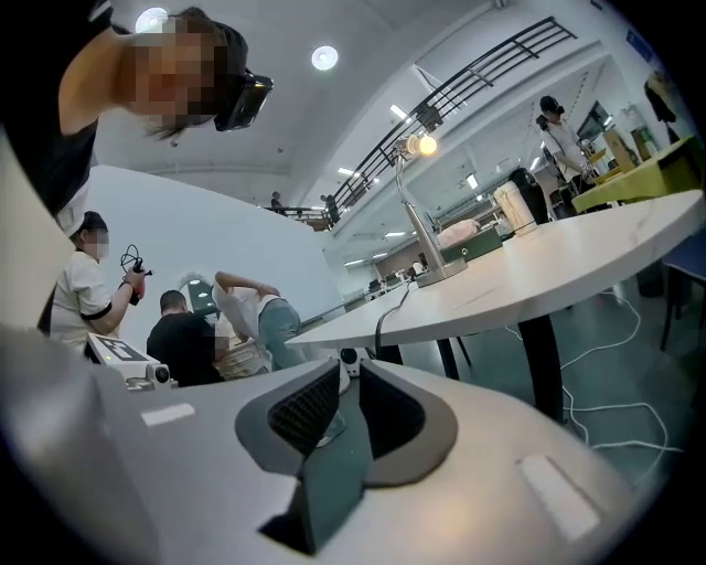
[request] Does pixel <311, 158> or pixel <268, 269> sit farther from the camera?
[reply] Pixel <311, 158>
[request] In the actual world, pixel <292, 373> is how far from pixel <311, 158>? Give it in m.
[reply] Approximately 6.01 m
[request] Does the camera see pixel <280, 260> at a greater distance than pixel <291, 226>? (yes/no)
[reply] No
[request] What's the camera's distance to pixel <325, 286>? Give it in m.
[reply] Approximately 2.27 m
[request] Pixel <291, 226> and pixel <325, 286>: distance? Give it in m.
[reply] Approximately 1.00 m
